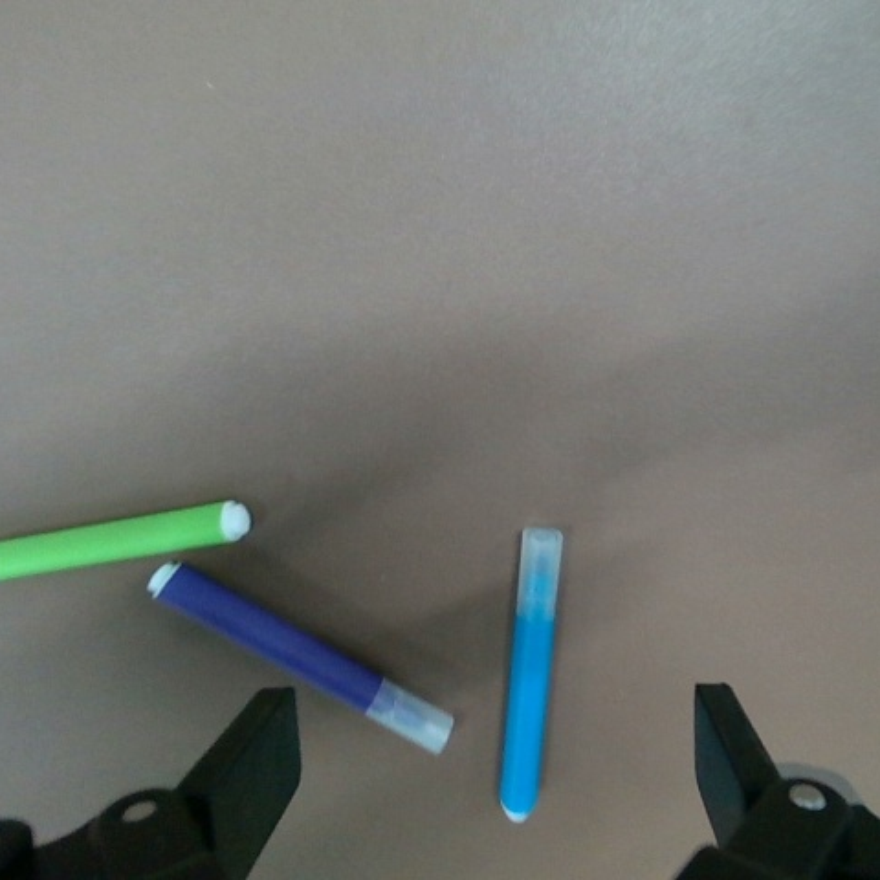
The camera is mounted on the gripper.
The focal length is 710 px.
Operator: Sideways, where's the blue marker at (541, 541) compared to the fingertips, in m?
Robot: right by 0.011
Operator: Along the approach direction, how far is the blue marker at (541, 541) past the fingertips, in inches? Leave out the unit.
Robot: 4.3
